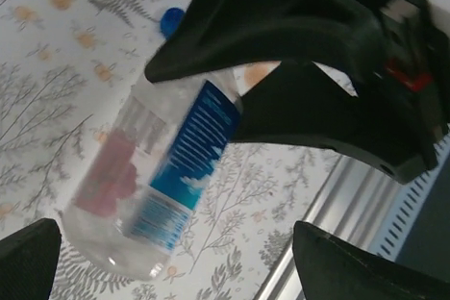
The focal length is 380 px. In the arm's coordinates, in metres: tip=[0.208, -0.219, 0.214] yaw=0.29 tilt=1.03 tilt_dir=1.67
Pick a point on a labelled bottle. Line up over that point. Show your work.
Labelled bottle: pixel (127, 215)
Where the gripper would land: (149, 228)
Gap right in the picture ≈ -0.013 m
Gap up in the picture ≈ 0.006 m
Picture right, in the arm's axes = (cos(yaw), sin(yaw)) = (cos(0.29), sin(0.29)) = (0.958, 0.286)
Picture up, in the arm's axes = (-sin(yaw), cos(yaw)) = (-0.286, 0.958)
Move = gap right * picture right + gap up * picture up = -0.013 * (0.958, 0.286) + 0.006 * (-0.286, 0.958) = (-0.014, 0.002) m
New position = tip + move = (0.208, -0.219) + (-0.014, 0.002) = (0.194, -0.217) m
Distance to move = sqrt((-0.014)^2 + 0.002^2) = 0.014 m
Already lined up (within 0.02 m)? 0.014 < 0.02, so yes
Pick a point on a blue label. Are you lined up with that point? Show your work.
Blue label: pixel (182, 177)
Where the gripper would land: (149, 228)
Gap right in the picture ≈ 0.016 m
Gap up in the picture ≈ 0.026 m
Picture right, in the arm's axes = (cos(yaw), sin(yaw)) = (cos(0.29), sin(0.29)) = (0.958, 0.286)
Picture up, in the arm's axes = (-sin(yaw), cos(yaw)) = (-0.286, 0.958)
Move = gap right * picture right + gap up * picture up = 0.016 * (0.958, 0.286) + 0.026 * (-0.286, 0.958) = (0.008, 0.029) m
New position = tip + move = (0.208, -0.219) + (0.008, 0.029) = (0.216, -0.190) m
Distance to move = sqrt(0.008^2 + 0.029^2) = 0.030 m
Lined up (within 0.02 m)? 0.030 >= 0.02, so no
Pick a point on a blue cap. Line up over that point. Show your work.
Blue cap: pixel (167, 20)
Where the gripper would land: (149, 228)
Gap right in the picture ≈ 0.050 m
Gap up in the picture ≈ 0.205 m
Picture right, in the arm's axes = (cos(yaw), sin(yaw)) = (cos(0.29), sin(0.29)) = (0.958, 0.286)
Picture up, in the arm's axes = (-sin(yaw), cos(yaw)) = (-0.286, 0.958)
Move = gap right * picture right + gap up * picture up = 0.050 * (0.958, 0.286) + 0.205 * (-0.286, 0.958) = (-0.011, 0.211) m
New position = tip + move = (0.208, -0.219) + (-0.011, 0.211) = (0.197, -0.008) m
Distance to move = sqrt((-0.011)^2 + 0.211^2) = 0.211 m
Already lined up (within 0.02 m)? 0.211 >= 0.02, so no
